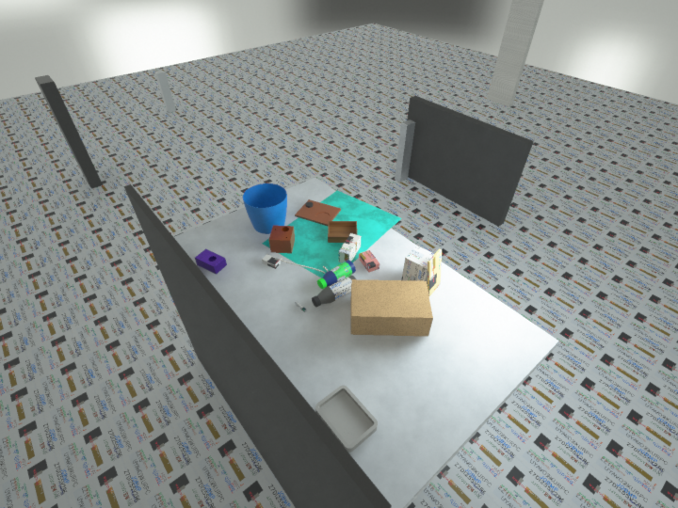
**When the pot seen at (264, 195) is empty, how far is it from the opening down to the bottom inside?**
0.12 m

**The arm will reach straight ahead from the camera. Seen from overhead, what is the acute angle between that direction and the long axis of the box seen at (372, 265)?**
25°

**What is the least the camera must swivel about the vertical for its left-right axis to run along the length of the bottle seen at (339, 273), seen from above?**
40°

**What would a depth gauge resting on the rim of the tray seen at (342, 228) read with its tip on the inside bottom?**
0.02 m

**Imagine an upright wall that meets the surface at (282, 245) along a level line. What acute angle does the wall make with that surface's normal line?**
89°

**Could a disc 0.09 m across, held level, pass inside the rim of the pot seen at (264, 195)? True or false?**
true

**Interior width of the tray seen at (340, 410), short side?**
0.07 m

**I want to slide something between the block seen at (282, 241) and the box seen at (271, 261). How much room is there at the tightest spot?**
0.03 m

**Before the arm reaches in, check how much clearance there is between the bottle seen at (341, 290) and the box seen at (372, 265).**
0.07 m

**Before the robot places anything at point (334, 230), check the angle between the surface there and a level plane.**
1°

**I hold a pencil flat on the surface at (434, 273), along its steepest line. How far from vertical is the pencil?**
10°

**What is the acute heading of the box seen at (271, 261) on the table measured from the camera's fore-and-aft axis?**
61°

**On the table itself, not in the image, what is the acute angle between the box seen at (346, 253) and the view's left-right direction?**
66°

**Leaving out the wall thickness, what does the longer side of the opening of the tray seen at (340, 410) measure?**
0.11 m

